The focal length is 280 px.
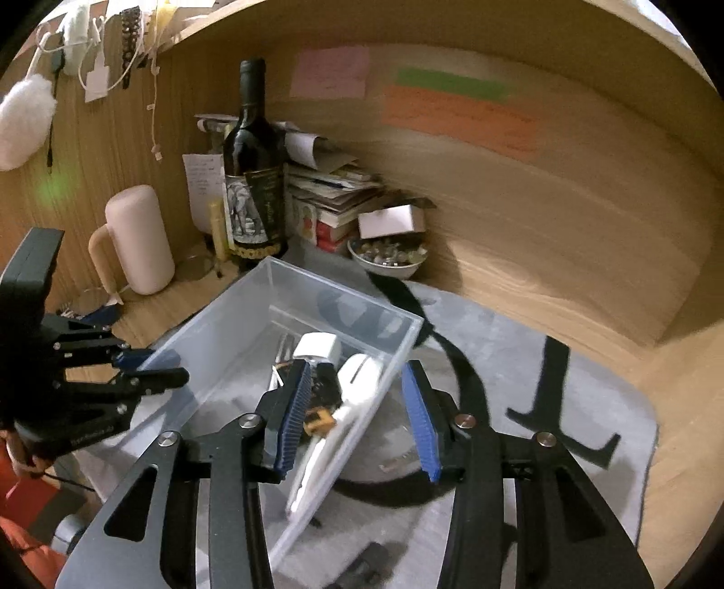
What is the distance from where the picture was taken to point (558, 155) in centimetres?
23.4

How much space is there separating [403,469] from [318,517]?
80 mm

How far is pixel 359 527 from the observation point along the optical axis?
0.16m

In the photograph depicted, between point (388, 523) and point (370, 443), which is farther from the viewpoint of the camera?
point (370, 443)

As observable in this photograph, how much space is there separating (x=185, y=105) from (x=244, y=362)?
39.6 cm

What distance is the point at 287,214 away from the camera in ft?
1.15

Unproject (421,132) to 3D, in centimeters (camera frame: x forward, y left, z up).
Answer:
(31.9, -9.0, 22.7)

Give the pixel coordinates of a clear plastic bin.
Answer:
[398,358]

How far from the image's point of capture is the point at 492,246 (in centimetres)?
35.1

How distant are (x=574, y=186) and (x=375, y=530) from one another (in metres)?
0.41

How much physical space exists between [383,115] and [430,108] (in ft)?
0.23

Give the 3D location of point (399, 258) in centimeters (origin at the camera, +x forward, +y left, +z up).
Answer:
(35.1, -5.6, 5.5)

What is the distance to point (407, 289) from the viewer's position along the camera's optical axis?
0.35 meters

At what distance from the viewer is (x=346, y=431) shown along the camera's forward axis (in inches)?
7.74

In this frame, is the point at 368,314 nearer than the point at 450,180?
Yes

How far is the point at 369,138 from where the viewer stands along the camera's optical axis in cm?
36.3

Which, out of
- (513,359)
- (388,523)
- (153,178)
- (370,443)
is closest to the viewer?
(388,523)

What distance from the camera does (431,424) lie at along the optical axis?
3.05 inches
